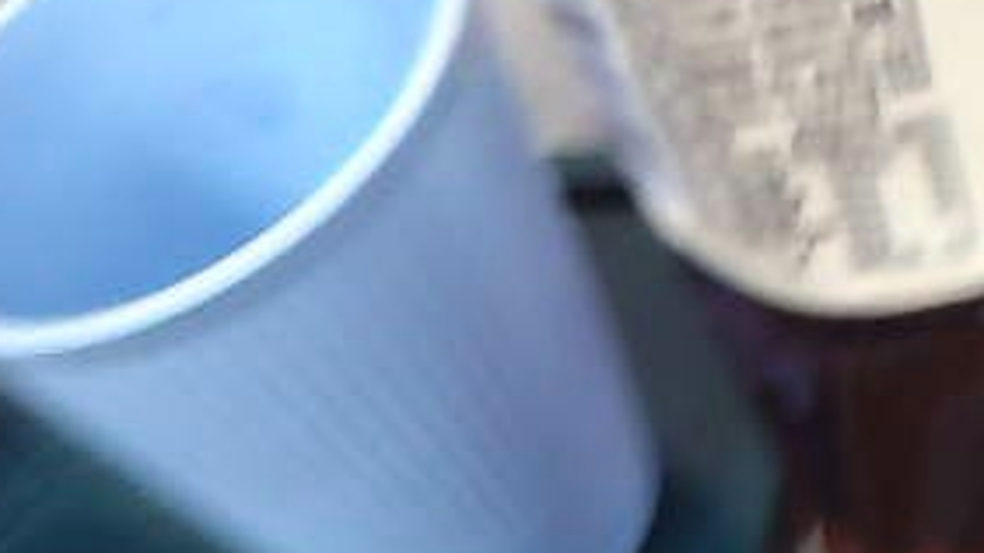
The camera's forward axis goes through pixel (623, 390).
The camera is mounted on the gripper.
What translation vector, in cm, points from the camera to the blue cup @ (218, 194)? Axes: x right, y down, z forward.
Answer:
[-6.5, -3.2, 25.3]
